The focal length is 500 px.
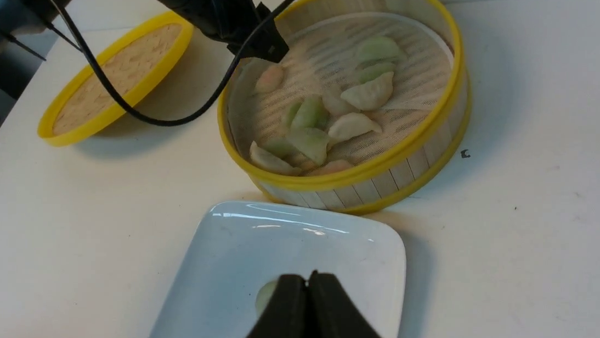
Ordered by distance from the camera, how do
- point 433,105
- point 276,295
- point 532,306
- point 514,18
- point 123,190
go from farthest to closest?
point 123,190, point 514,18, point 433,105, point 532,306, point 276,295

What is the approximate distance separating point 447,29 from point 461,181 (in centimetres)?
15.2

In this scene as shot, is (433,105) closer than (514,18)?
Yes

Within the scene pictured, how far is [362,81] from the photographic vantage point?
1.739 ft

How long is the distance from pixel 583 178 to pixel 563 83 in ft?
0.351

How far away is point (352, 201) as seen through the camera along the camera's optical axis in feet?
1.582

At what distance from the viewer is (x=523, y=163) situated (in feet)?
1.521

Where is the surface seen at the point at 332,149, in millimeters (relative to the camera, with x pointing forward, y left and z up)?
(507, -33, 20)

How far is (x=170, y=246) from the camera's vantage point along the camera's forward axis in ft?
1.849

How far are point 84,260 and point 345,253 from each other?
0.332 m

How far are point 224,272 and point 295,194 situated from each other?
0.115m

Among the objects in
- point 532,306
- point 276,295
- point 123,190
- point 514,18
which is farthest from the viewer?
point 123,190

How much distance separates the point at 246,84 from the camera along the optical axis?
593 millimetres

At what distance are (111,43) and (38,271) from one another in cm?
40.7

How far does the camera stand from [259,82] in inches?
23.70

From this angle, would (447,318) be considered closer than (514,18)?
Yes

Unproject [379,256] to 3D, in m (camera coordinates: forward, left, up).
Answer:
(0.458, -0.073, -0.081)

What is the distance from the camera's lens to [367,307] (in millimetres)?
440

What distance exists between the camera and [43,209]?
68.0cm

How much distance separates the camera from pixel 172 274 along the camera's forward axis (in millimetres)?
542

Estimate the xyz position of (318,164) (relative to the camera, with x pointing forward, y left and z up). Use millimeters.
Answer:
(494, -19, 4)

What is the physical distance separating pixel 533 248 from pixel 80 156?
0.588 metres
